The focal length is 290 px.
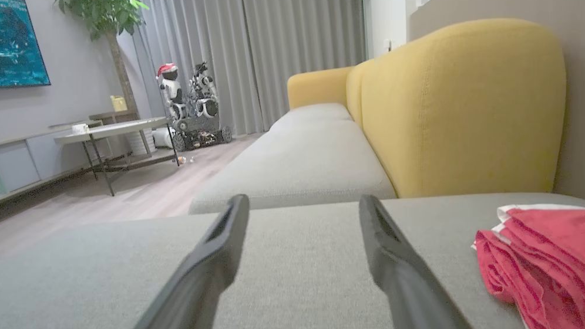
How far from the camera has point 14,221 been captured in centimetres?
180.5

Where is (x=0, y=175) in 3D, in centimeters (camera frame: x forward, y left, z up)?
(186.6, 190.7, -6.8)

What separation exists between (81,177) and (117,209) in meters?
1.28

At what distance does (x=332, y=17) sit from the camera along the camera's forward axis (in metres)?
3.53

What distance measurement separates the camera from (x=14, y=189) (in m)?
1.94

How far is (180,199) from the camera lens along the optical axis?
1.81 meters

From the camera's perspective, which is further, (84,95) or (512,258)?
(84,95)

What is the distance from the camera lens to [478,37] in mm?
558

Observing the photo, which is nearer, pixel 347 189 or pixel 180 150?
pixel 347 189

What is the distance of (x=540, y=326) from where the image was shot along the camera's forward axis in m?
0.21

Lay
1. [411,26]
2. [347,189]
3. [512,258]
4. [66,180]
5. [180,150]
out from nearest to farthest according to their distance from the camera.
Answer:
[512,258], [347,189], [411,26], [66,180], [180,150]

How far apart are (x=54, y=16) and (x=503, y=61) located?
3.62 metres

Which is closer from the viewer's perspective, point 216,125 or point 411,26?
point 411,26

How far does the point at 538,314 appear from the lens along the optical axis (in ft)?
0.71

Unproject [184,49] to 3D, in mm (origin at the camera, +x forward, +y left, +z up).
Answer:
(3824, 1383, 1479)

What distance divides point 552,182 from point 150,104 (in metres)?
4.35

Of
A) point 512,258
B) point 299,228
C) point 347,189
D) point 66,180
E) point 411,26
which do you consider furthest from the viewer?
point 66,180

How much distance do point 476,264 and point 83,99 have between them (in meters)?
3.60

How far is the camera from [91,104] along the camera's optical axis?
3.07 metres

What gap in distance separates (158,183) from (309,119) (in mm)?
1259

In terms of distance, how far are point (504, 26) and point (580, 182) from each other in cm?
34.5

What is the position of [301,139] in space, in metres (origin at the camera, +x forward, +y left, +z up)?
(1.207, -0.039, 0.104)

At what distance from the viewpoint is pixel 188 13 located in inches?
146.29
